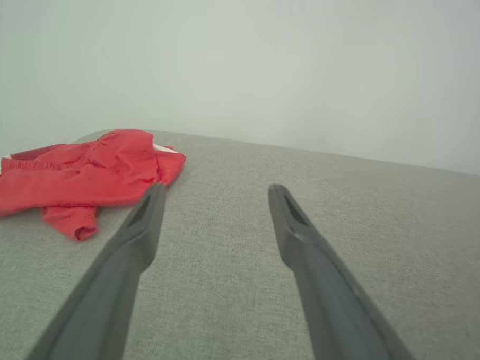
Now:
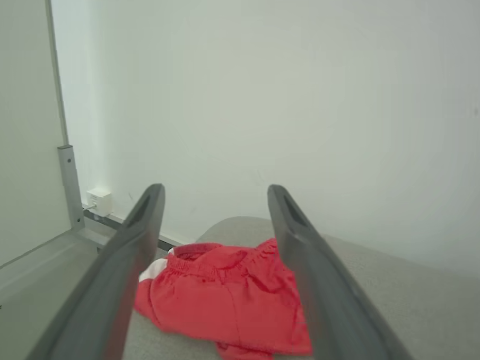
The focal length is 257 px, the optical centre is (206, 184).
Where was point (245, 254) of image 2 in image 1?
[88, 146]
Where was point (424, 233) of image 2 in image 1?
[268, 126]
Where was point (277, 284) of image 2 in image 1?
[114, 162]
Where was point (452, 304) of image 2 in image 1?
[267, 160]
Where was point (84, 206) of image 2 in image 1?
out of view
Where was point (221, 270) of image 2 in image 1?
[64, 164]
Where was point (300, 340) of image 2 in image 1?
[124, 194]
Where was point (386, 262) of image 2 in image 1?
[225, 142]
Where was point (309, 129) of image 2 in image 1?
[161, 35]
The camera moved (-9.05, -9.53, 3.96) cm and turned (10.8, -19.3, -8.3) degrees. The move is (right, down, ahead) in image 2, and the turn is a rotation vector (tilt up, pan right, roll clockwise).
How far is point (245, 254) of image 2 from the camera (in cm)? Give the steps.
In image 1: (88, 146)
Lens distortion: small
Corrected for the turn = (88, 146) rotated by (-10.8, 19.3, 8.3) degrees = (185, 187)
Shift in y = 187 - 254 = -67 px
Pixels from centre = 187 - 184 = 3 px
Depth = (focal length * move down - pixels from centre * move ahead) / shift = (257 * (-9.53) - 3 * 3.96) / (-67) = (-2449.21 - 11.88) / (-67) = -2461.09 / (-67) = 36.7 cm
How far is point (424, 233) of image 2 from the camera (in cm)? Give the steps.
In image 1: (268, 126)
Lens distortion: too large to triangulate
Estimated depth ~ 52.6 cm
